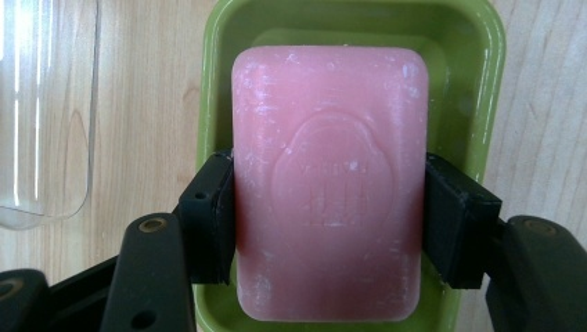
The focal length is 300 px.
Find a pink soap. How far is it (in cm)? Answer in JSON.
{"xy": [331, 100], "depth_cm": 6.7}
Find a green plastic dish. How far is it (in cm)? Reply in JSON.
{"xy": [452, 29], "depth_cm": 9.0}
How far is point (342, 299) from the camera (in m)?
0.073
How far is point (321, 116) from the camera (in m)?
0.068
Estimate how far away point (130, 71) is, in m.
0.141
